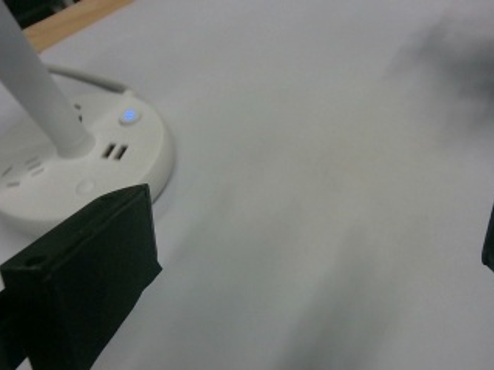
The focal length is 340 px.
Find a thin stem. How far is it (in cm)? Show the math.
Pixel: (25, 76)
Edges: (6, 88), (42, 64)
Size in the image = √((42 − 6)² + (88 − 64)²) = 43 px
True size ≈ 2.1 cm
Depth = focal length × true size / size in the image = 340 × 2.1 / 43 = 16.6 cm
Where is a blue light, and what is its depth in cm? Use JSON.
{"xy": [128, 116], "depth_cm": 23.8}
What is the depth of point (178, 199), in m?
0.232
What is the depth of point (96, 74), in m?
0.316
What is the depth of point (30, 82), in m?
0.176
